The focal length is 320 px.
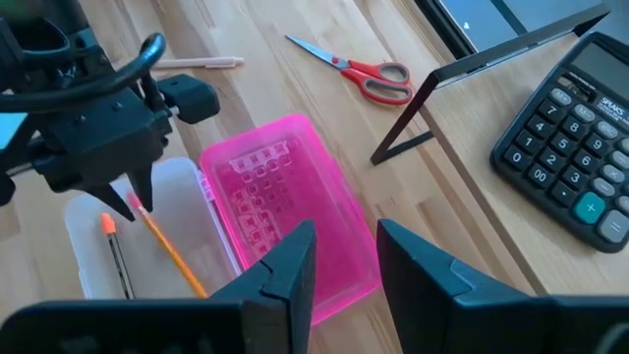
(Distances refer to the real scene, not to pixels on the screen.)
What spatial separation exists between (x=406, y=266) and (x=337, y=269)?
0.290 metres

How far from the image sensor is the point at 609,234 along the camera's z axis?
0.236m

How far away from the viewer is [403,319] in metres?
0.083

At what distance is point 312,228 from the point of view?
0.327 feet

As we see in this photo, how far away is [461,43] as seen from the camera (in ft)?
1.564

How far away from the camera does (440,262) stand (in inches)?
2.89

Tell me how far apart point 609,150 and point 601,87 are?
55mm

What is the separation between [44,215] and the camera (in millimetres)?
338

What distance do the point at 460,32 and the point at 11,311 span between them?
0.643 m

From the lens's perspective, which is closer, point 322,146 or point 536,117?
point 536,117

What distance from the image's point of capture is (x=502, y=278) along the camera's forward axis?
383 millimetres

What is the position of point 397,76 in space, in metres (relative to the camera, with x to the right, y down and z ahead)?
(0.111, -0.146, 0.456)

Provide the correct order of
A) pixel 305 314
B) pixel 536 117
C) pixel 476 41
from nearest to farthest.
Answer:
pixel 305 314 < pixel 536 117 < pixel 476 41

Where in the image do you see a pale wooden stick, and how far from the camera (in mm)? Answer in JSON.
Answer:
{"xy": [201, 63], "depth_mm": 416}

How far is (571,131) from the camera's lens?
0.251m

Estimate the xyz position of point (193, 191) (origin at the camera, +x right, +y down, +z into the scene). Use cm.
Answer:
(-14.5, 1.4, 36.4)

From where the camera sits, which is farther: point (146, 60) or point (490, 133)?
point (490, 133)

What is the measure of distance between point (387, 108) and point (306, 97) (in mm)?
112
